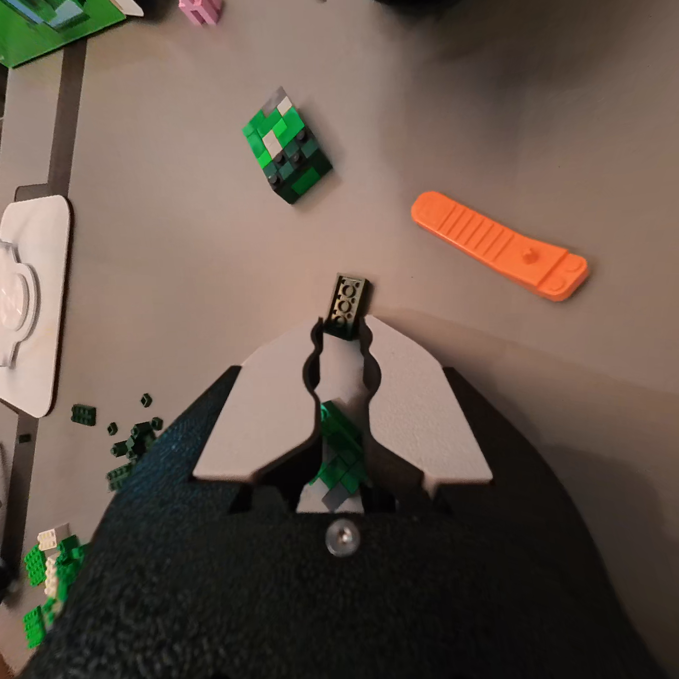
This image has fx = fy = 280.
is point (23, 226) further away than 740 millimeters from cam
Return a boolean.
false
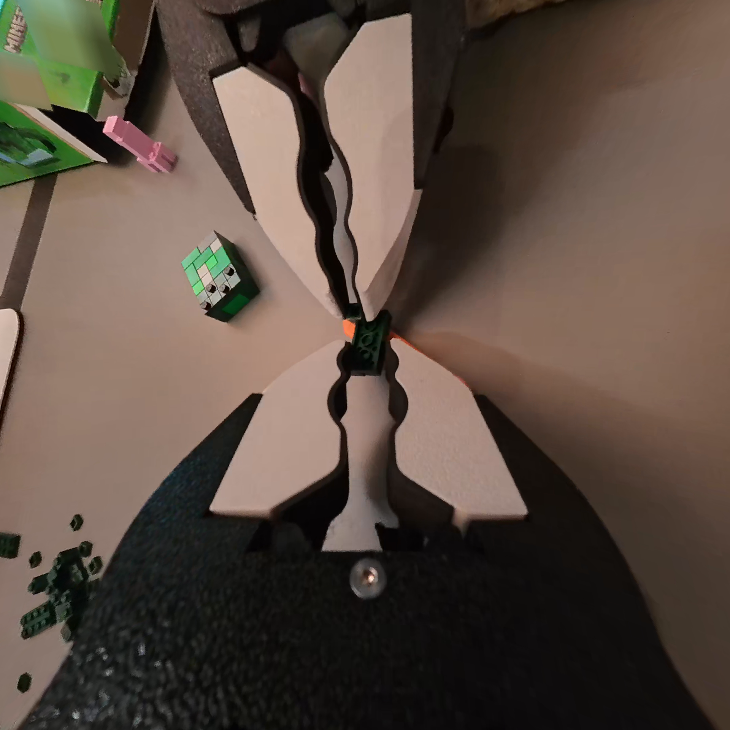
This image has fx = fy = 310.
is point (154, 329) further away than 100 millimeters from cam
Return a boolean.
true
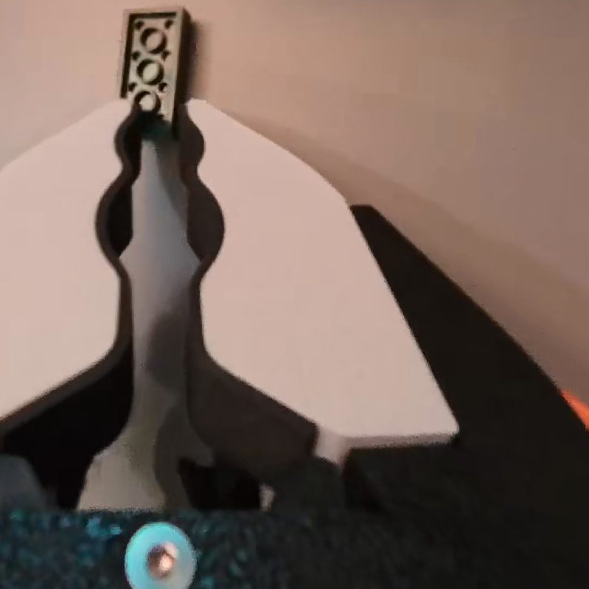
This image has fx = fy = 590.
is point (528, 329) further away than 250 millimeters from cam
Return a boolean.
false
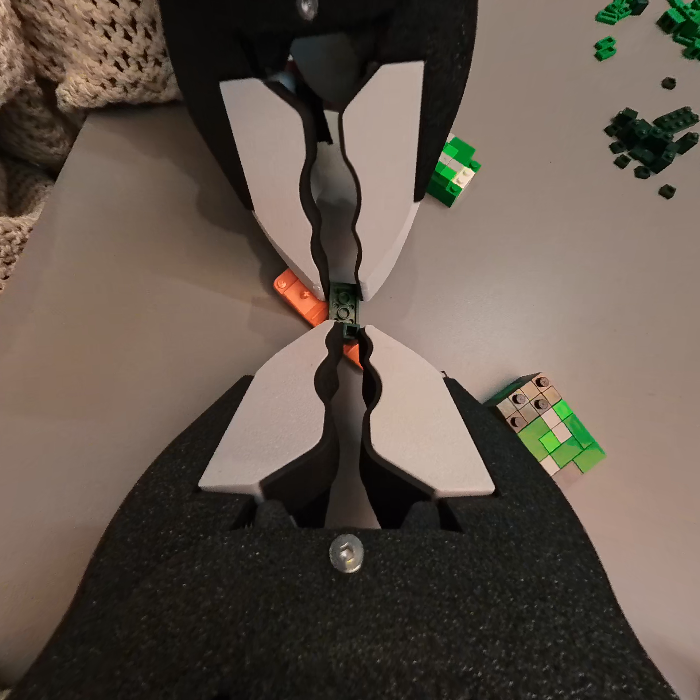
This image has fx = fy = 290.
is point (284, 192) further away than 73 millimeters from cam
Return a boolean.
true
